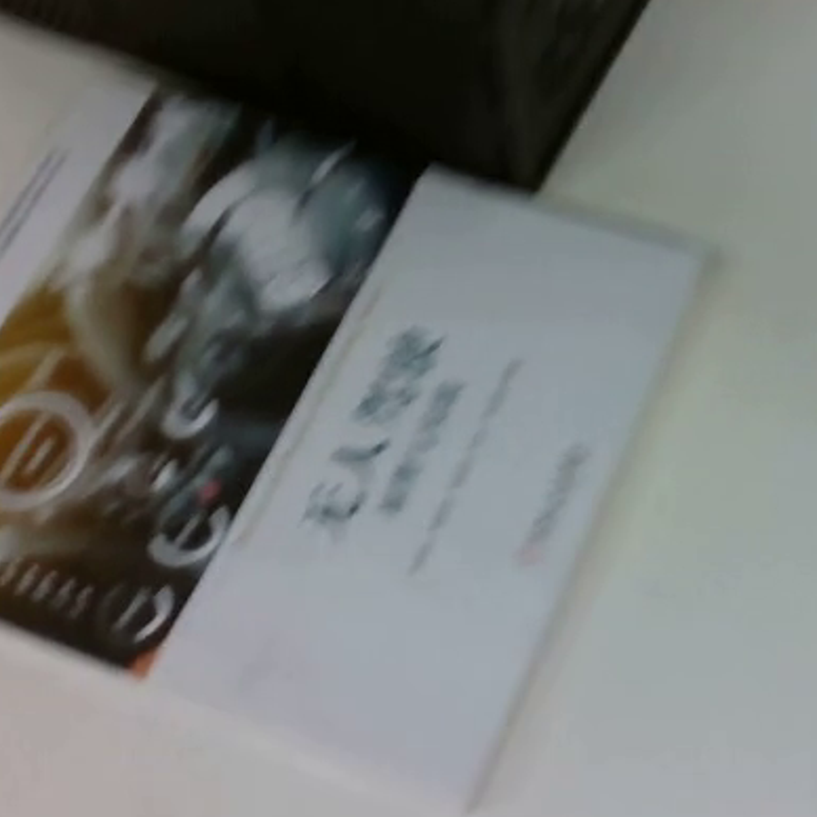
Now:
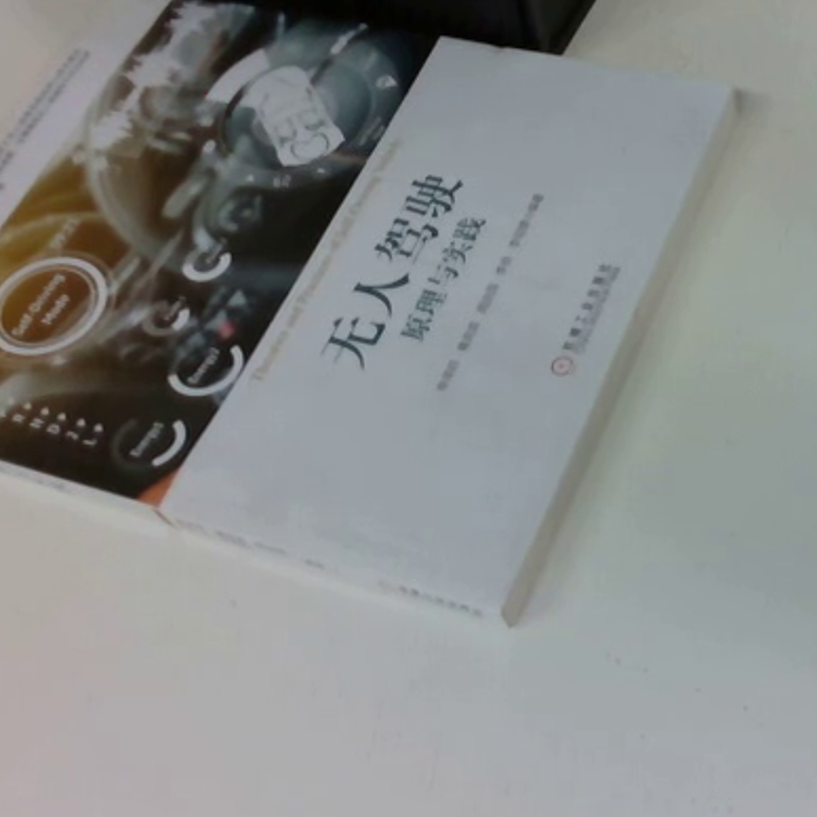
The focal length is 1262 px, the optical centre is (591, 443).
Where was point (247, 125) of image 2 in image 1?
[228, 259]
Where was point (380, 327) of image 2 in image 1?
[357, 499]
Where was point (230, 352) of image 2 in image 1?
[212, 517]
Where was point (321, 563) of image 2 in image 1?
[299, 750]
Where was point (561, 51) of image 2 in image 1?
[544, 183]
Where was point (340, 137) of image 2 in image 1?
[322, 279]
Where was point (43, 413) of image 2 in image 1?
[31, 571]
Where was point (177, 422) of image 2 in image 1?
[164, 588]
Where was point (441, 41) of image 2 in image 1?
[427, 171]
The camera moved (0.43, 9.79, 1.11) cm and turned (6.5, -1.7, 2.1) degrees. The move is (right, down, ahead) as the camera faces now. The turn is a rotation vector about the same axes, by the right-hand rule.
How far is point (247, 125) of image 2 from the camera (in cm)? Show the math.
Match in image 1: (228, 259)
Lens distortion: small
With the camera's turn undone = (228, 259) rotated by (-6.5, 1.7, -2.1) degrees = (268, 417)
Parallax in y = 417 - 125 = 292 px
Pixels from centre = 417 - 443 = -26 px
Depth = (focal length × move down - pixels from centre × move ahead) / parallax = (1262 × 9.79 - (-26) × 1.11) / 292 = (12354.98 - (-28.86)) / 292 = 12383.84 / 292 = 42.4 cm
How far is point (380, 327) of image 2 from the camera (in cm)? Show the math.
Match in image 1: (357, 499)
Lens distortion: small
With the camera's turn undone = (357, 499) rotated by (-6.5, 1.7, -2.1) degrees = (398, 651)
Parallax in y = 651 - 327 = 324 px
Pixels from centre = 651 - 443 = 208 px
Depth = (focal length × move down - pixels from centre × move ahead) / parallax = (1262 × 9.79 - 208 × 1.11) / 324 = (12354.98 - 230.88) / 324 = 12124.1 / 324 = 37.4 cm
